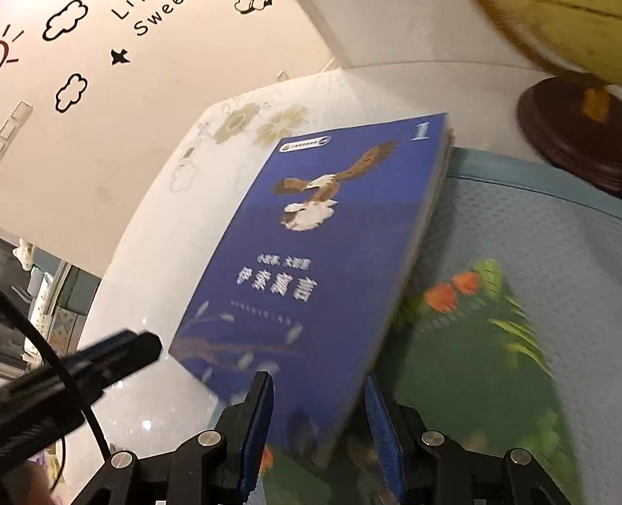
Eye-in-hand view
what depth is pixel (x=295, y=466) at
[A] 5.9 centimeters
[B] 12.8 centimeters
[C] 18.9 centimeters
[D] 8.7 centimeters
[B]
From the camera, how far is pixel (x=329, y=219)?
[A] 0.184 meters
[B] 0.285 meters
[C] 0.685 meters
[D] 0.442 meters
[A]
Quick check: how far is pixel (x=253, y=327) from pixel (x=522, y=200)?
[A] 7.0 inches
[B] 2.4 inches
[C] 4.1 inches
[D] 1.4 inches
[A]
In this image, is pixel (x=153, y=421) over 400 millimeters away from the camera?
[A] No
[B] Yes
[A]
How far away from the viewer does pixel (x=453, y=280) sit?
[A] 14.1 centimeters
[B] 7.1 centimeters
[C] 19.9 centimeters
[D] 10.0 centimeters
[A]
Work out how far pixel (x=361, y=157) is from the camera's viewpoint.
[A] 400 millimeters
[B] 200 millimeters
[B]
